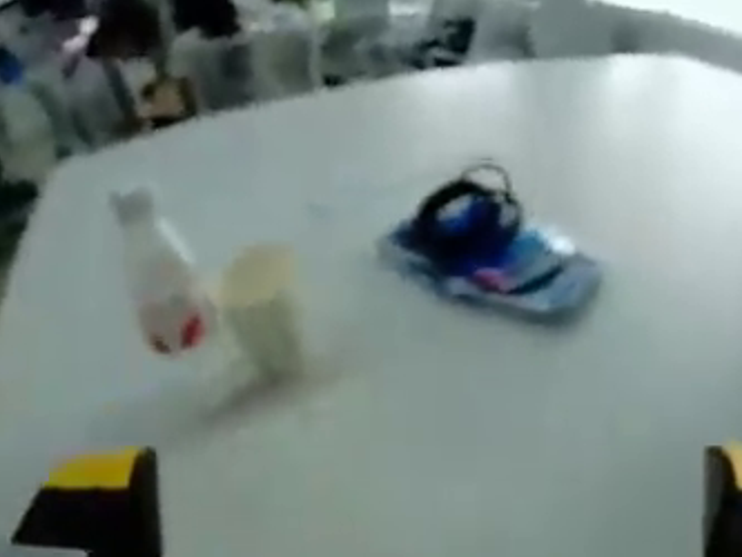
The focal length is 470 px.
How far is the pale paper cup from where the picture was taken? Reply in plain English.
That's 31.8 centimetres.

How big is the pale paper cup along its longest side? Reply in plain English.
Estimated 10.1 centimetres.

